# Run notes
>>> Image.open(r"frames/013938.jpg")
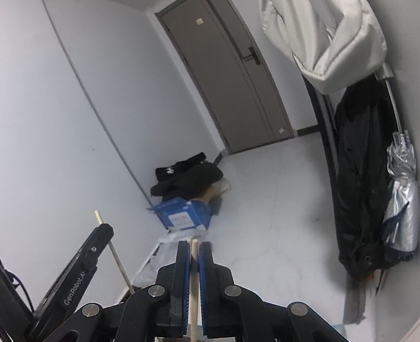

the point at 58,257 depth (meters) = 0.78
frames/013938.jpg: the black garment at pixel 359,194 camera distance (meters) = 0.31
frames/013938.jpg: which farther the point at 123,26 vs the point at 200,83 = point at 200,83
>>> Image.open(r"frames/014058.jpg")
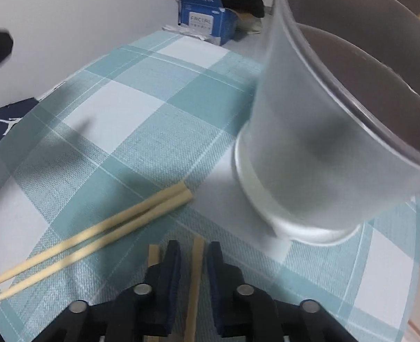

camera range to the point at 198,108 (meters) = 0.17
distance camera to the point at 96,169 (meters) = 0.13
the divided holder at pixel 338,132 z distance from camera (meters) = 0.06
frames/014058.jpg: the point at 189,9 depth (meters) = 0.97
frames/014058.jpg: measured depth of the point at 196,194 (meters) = 0.13
